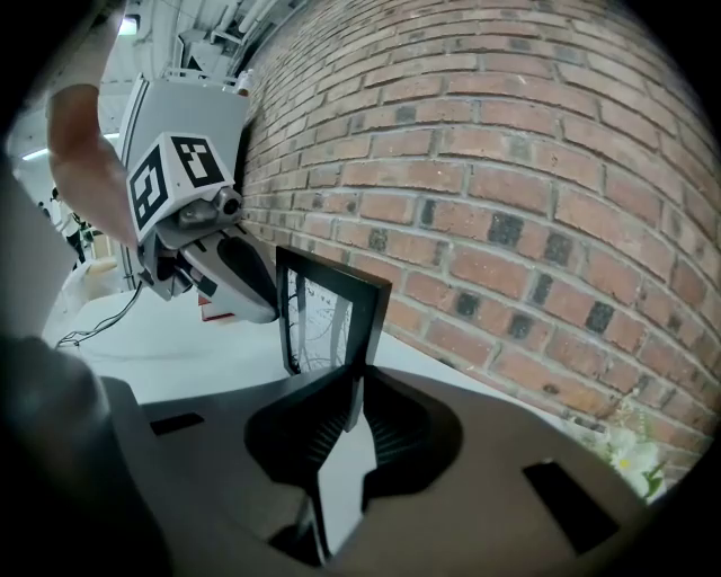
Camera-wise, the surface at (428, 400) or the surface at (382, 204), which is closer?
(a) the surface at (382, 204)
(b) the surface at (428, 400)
(b)
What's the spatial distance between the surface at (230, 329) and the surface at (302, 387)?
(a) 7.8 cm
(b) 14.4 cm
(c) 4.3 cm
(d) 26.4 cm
(d)
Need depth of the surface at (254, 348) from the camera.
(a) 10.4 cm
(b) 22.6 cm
(b)
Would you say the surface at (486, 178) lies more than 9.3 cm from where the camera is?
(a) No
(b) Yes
(b)
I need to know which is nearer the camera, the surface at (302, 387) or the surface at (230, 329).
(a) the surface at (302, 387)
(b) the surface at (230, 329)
(a)
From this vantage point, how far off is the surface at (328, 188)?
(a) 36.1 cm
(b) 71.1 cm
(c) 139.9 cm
(a)
